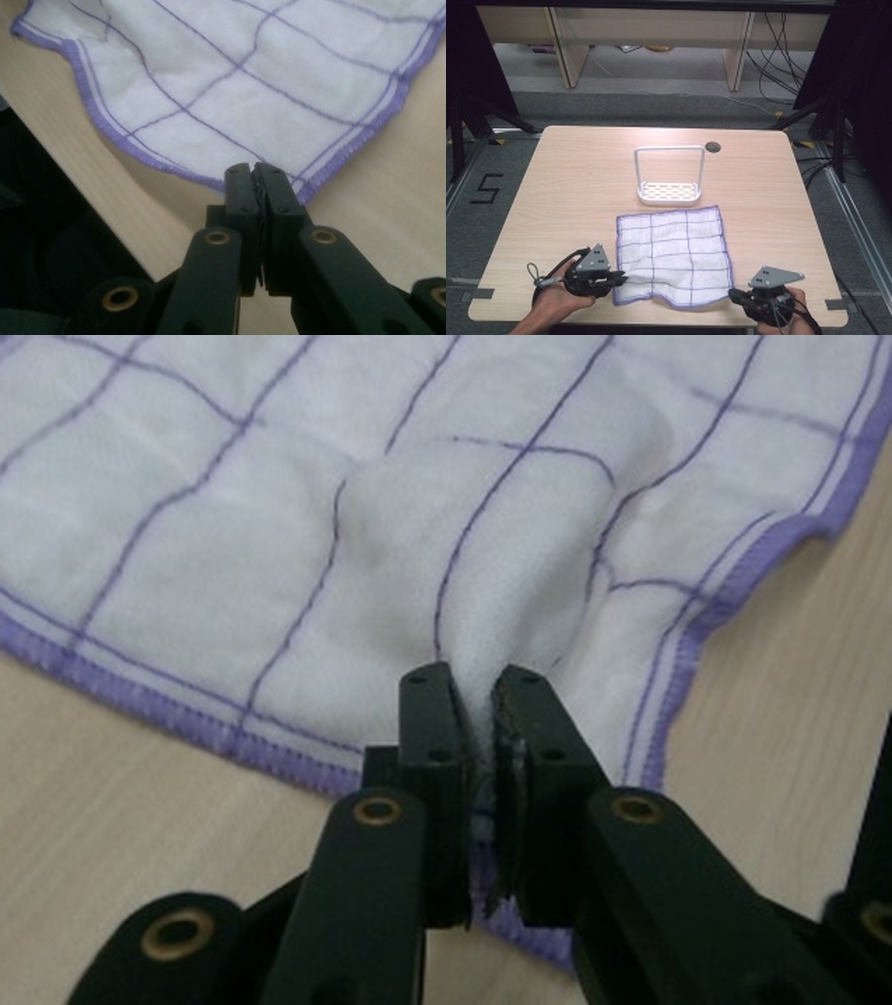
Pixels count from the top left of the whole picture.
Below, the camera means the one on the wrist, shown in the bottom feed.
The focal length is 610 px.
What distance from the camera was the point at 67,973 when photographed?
107mm

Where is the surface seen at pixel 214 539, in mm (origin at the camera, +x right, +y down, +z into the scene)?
(-59, -33, 152)

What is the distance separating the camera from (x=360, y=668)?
123mm

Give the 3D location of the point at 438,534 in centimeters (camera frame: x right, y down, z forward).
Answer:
(-0.2, -3.0, 13.3)

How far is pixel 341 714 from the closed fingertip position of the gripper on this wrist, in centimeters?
2.6

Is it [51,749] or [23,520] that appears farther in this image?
[23,520]

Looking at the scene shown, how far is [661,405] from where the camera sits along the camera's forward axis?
186 mm

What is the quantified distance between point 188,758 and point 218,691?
0.02m

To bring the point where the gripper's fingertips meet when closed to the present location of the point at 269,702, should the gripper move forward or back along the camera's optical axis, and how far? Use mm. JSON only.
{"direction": "forward", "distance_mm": 19}

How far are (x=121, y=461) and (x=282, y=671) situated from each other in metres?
0.09

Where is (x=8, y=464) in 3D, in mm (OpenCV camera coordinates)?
(-118, -55, 157)

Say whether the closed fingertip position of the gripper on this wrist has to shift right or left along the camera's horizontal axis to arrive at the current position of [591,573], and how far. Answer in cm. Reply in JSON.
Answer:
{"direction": "right", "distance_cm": 3.0}

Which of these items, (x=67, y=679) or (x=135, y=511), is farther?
(x=135, y=511)

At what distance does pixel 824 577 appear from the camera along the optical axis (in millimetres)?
171

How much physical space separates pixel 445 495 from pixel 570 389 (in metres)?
0.06

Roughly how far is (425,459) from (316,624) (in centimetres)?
5.5

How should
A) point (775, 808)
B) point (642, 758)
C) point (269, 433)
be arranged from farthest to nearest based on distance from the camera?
point (269, 433) → point (775, 808) → point (642, 758)

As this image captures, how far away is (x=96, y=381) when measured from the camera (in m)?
0.17

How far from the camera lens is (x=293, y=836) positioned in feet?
0.40

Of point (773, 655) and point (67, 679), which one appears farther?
point (773, 655)

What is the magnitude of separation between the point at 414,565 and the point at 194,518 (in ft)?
0.22

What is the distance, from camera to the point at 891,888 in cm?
24.8

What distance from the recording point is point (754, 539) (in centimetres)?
14.4

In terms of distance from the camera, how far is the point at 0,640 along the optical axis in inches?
5.29

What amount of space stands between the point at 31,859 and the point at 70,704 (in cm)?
3.3

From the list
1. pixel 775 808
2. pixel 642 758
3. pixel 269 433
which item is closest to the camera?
pixel 642 758

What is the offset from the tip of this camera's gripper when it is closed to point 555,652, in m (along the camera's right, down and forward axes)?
(0.019, -0.011, 0.018)
